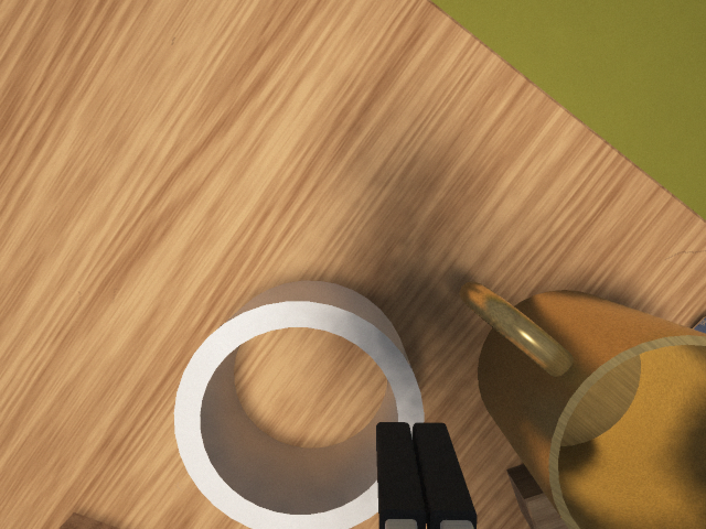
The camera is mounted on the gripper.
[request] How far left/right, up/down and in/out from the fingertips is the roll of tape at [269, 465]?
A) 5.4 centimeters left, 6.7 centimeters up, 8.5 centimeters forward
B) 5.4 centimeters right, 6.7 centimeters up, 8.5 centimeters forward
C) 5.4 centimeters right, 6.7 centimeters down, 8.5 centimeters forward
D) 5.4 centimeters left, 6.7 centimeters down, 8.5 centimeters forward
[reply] D) 5.4 centimeters left, 6.7 centimeters down, 8.5 centimeters forward
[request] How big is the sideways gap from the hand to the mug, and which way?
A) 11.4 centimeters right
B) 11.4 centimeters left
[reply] A) 11.4 centimeters right
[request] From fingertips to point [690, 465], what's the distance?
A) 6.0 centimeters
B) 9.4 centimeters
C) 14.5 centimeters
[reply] C) 14.5 centimeters
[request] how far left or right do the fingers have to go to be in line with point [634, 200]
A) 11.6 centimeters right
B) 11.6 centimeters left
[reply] A) 11.6 centimeters right
